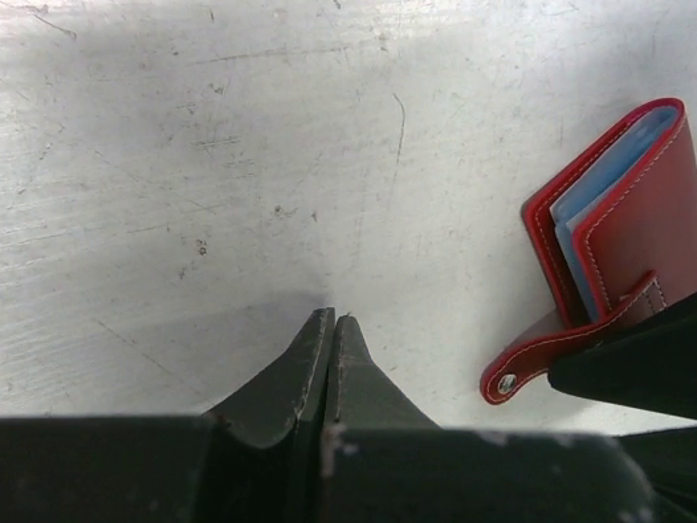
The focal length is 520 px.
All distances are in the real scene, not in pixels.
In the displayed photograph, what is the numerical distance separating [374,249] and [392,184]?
0.070ft

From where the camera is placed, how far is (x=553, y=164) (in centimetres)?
19.1

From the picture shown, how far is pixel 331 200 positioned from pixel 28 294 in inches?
3.29

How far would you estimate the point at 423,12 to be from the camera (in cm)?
15.2

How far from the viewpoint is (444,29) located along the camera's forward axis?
15.6 cm

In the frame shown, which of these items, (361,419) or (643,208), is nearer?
(361,419)

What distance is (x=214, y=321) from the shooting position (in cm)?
15.1

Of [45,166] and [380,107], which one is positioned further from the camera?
[380,107]

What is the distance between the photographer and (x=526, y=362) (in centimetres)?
20.7

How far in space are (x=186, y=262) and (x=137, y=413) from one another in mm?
47

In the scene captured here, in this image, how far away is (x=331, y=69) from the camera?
0.145 metres

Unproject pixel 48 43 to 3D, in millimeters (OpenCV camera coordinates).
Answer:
(-66, -48, 115)

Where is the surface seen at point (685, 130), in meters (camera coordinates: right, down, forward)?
(0.125, -0.049, 0.190)

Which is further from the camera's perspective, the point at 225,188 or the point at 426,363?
the point at 426,363

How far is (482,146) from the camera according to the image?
175 mm

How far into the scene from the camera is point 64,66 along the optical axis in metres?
0.118

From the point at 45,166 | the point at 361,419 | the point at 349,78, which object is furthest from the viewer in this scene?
the point at 349,78

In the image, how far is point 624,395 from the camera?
0.194 metres

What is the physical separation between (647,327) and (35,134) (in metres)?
0.194

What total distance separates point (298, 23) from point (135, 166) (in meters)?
0.056

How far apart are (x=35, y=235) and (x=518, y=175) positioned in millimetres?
151

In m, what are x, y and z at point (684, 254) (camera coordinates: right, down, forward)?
(0.140, -0.003, 0.214)

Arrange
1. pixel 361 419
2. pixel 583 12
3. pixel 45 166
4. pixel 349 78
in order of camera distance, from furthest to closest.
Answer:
pixel 583 12, pixel 349 78, pixel 45 166, pixel 361 419
